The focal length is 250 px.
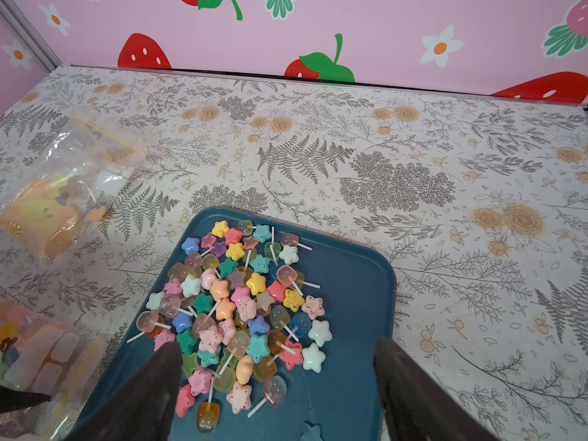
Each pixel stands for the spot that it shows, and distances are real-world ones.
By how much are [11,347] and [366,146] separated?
52.2cm

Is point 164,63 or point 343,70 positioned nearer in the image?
point 343,70

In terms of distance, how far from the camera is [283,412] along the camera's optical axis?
0.24m

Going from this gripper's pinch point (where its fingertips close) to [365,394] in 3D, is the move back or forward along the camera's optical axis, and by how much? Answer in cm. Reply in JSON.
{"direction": "forward", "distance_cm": 14.8}

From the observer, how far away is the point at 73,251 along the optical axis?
0.33 m

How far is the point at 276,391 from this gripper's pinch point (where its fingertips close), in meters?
0.18

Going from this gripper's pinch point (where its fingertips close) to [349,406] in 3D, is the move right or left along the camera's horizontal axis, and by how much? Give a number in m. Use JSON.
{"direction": "right", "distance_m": 0.057}

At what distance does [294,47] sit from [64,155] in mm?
483

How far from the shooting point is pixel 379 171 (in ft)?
1.25

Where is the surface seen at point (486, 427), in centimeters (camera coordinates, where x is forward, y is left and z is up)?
(23.4, -16.9, -17.1)

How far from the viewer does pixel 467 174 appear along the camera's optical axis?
1.219 feet

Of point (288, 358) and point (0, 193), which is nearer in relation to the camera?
point (288, 358)

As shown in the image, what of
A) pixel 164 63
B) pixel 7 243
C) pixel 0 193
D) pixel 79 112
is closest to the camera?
pixel 7 243

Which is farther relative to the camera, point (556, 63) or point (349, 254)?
point (556, 63)

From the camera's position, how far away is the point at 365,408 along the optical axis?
23.9 cm

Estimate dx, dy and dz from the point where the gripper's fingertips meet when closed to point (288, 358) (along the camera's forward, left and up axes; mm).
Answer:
(153, 0, -80)

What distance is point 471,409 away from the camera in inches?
9.50

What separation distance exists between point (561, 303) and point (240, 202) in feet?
1.27

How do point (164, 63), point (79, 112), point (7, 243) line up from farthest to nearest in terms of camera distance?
1. point (164, 63)
2. point (79, 112)
3. point (7, 243)

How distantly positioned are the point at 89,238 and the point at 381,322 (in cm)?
41.0

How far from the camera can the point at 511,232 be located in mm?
325

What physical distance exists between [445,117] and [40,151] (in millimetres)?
746

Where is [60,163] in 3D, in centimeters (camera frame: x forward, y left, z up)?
(42.1, 43.1, 9.8)

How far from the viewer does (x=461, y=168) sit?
37.6 cm

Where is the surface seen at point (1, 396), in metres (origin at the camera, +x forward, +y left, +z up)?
(0.176, 0.225, -0.126)

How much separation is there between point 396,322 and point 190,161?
374mm

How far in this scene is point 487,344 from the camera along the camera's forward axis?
26.6 centimetres
